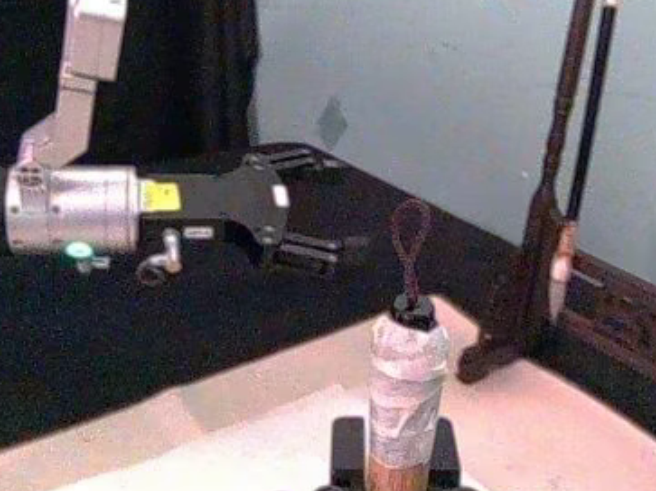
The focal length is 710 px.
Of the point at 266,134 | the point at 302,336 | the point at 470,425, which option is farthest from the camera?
the point at 266,134

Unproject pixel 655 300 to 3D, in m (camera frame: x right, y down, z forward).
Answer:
(0.198, 0.033, 0.424)

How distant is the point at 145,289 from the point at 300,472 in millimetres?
268

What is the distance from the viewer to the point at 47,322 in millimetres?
596

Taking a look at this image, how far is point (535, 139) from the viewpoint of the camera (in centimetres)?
68.4

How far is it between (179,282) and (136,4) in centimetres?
54.6

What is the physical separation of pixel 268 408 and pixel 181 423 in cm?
5.8

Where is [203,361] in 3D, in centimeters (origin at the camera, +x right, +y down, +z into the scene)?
(-9.3, 8.7, 54.4)

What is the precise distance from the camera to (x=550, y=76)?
651 millimetres

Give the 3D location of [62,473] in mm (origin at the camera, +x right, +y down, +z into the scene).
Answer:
(-160, 138, 441)

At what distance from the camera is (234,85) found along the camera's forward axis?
3.599ft

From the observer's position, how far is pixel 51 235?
440 millimetres

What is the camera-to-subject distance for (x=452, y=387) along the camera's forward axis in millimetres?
531

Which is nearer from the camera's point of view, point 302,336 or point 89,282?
point 302,336

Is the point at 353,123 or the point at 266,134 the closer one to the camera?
the point at 353,123

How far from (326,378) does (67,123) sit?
0.829ft

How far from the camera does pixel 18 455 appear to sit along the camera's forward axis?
1.495 ft

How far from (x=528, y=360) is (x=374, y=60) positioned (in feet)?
1.491

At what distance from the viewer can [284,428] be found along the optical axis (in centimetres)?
47.5

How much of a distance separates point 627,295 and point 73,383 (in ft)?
1.265

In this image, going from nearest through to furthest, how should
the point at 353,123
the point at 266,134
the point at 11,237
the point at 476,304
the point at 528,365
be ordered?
1. the point at 11,237
2. the point at 528,365
3. the point at 476,304
4. the point at 353,123
5. the point at 266,134

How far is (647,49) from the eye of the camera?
56.4 cm

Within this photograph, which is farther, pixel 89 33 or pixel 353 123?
pixel 353 123
